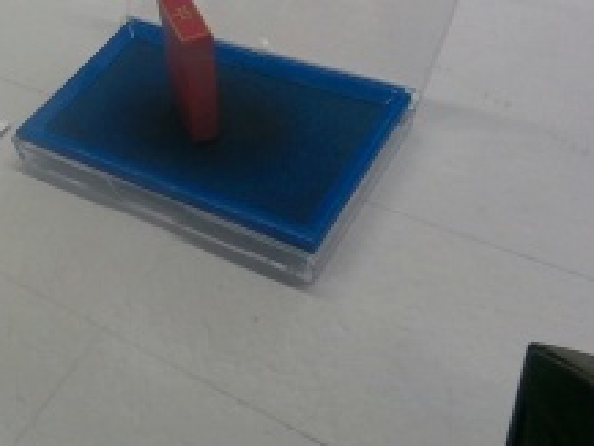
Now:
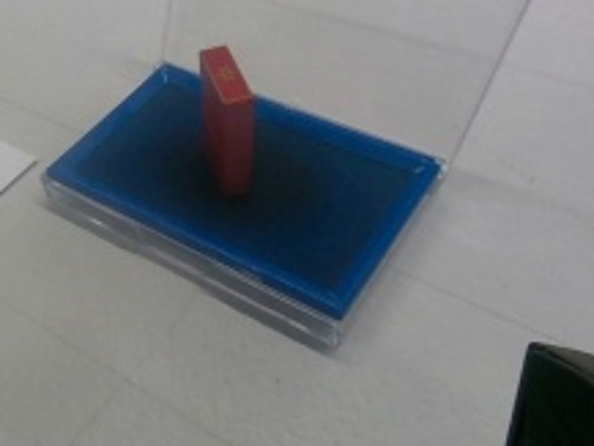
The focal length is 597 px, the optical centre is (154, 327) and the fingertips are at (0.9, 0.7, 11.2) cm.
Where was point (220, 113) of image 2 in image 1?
[180, 55]
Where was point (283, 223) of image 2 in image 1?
[254, 163]
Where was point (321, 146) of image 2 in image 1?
[290, 85]
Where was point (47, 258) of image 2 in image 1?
[23, 218]
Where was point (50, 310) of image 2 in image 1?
[28, 268]
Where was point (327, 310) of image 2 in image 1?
[302, 245]
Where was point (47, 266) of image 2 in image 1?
[24, 226]
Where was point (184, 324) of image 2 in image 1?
[161, 271]
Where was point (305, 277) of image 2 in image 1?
[278, 215]
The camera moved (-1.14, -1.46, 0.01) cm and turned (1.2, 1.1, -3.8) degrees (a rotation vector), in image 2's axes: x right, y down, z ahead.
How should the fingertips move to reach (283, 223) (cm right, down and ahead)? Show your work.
Match in image 1: (254, 163)
Lens distortion: small
Corrected for the turn = (254, 163) rotated by (-1.2, -1.1, 3.8) degrees = (252, 183)
Shift in y = 183 - 223 = -40 px
Pixels from centre = 183 - 327 = -144 px
Depth = (focal length * move down - pixels from centre * move ahead) / shift = (597 * (-1.46) - (-144) * 0.01) / (-40) = (-871.62 - (-1.44)) / (-40) = -870.18 / (-40) = 21.8 cm
Right of the camera = (x - centre x) * depth / focal length = (283 - 154) * 21.8 / 597 = 4.7 cm
Down from the camera = (y - centre y) * depth / focal length = (223 - 327) * 21.8 / 597 = -3.8 cm
Offset = (right, down, depth) - fingertips = (4.7, -3.8, 21.8) - (0.9, 0.7, 11.2) = (3.8, -4.5, 10.6) cm
Between the fingers? no
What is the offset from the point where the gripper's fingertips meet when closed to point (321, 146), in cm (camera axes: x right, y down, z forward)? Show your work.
Match in image 1: (290, 85)
Lens distortion: small
Corrected for the turn = (290, 85) rotated by (-1.2, -1.1, 3.8) degrees = (292, 109)
Shift in y = 109 - 146 = -37 px
Pixels from centre = 109 - 327 = -218 px
Depth = (focal length * move down - pixels from centre * move ahead) / shift = (597 * (-1.46) - (-218) * 0.01) / (-37) = (-871.62 - (-2.18)) / (-37) = -869.44 / (-37) = 23.5 cm
Right of the camera = (x - centre x) * depth / focal length = (321 - 154) * 23.5 / 597 = 6.6 cm
Down from the camera = (y - centre y) * depth / focal length = (146 - 327) * 23.5 / 597 = -7.1 cm
Offset = (right, down, depth) - fingertips = (6.6, -7.1, 23.5) - (0.9, 0.7, 11.2) = (5.7, -7.8, 12.3) cm
Between the fingers? no
